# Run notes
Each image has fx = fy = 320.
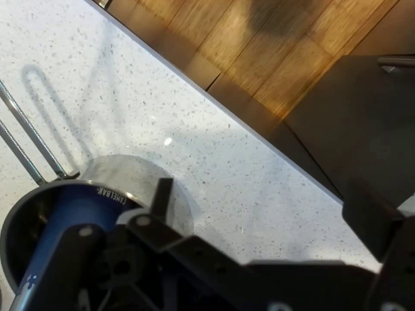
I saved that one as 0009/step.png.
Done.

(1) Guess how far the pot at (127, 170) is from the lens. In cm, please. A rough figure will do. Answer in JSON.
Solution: {"value_cm": 31}
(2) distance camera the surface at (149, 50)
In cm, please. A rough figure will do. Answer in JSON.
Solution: {"value_cm": 33}
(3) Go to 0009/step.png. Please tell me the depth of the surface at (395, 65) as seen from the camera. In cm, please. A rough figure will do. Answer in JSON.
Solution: {"value_cm": 63}
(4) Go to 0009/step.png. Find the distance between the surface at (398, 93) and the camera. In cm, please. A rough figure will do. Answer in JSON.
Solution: {"value_cm": 60}
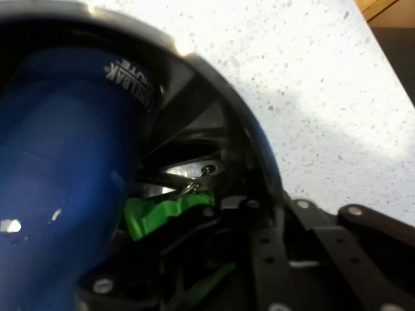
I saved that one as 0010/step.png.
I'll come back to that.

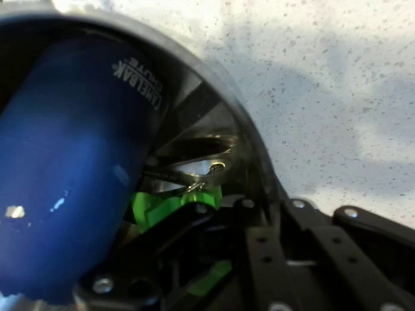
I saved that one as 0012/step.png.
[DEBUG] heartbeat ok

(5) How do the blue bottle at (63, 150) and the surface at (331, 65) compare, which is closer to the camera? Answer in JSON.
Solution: {"value": "blue bottle at (63, 150)"}
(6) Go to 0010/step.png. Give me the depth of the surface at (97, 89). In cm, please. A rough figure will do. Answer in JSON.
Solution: {"value_cm": 13}
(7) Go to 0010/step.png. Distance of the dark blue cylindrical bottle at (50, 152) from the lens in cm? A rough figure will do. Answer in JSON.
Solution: {"value_cm": 11}
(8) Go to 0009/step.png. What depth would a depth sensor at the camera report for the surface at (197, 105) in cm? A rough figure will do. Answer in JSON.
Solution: {"value_cm": 33}
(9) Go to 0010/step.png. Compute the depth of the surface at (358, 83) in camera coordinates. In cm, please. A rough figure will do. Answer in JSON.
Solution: {"value_cm": 21}
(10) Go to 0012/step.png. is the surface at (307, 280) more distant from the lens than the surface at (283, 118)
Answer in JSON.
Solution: {"value": false}
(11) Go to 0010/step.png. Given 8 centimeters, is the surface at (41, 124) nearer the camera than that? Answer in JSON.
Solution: {"value": false}
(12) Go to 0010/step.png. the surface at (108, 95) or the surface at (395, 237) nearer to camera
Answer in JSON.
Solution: {"value": "surface at (395, 237)"}
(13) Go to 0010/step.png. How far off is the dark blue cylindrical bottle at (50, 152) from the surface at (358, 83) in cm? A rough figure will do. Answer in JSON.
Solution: {"value_cm": 19}
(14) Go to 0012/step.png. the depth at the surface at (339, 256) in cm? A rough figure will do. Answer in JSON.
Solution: {"value_cm": 9}
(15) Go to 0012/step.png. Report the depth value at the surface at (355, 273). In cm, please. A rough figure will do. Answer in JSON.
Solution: {"value_cm": 8}
